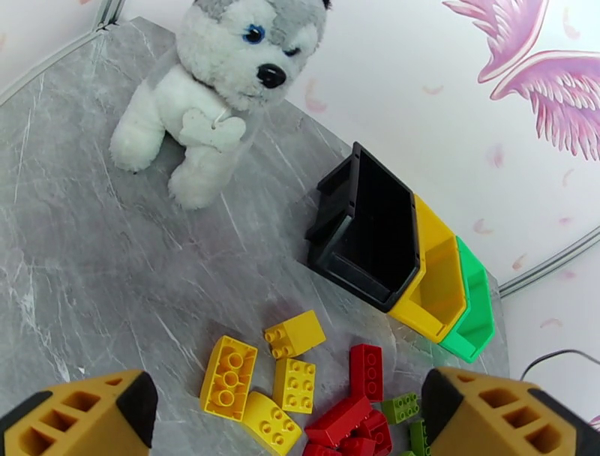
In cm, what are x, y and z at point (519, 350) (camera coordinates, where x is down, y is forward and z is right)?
(32.7, 65.7, 64.7)

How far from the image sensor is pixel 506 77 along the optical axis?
379 millimetres

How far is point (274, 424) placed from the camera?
0.221 metres

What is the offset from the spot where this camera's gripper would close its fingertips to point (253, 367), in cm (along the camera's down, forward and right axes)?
(5.7, 14.5, -3.2)

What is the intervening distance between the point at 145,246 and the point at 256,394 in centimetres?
15.5

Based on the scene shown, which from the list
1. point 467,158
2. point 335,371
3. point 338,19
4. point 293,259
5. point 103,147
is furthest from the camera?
point 467,158

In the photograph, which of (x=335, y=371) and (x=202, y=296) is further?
(x=335, y=371)

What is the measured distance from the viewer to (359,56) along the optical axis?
425mm

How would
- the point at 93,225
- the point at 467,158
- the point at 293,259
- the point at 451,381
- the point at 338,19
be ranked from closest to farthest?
the point at 451,381
the point at 93,225
the point at 293,259
the point at 338,19
the point at 467,158

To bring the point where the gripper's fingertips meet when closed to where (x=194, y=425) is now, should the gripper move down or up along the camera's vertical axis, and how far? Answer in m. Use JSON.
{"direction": "down", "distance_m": 0.099}

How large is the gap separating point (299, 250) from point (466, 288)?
26.2 centimetres

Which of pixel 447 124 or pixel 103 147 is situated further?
pixel 447 124

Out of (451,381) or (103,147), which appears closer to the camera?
(451,381)

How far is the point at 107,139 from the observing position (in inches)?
10.54

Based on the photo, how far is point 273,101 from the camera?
0.208 metres

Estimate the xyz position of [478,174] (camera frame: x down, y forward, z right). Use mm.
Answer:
(-122, 540, 378)

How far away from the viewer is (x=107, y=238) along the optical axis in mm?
231

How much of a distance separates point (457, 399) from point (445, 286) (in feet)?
1.345

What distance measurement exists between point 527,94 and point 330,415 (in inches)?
22.99

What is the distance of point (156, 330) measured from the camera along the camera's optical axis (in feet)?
0.732

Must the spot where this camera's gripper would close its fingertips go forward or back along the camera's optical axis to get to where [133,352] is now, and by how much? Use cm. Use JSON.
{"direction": "forward", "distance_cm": 11.3}

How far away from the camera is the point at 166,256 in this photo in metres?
0.258

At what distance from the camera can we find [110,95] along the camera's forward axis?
0.957 ft

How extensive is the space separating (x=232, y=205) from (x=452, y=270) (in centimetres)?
33.7

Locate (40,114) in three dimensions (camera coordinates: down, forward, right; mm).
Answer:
(-126, 225, -261)

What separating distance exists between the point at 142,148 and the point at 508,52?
547mm

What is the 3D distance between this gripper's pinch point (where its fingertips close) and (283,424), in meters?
0.172
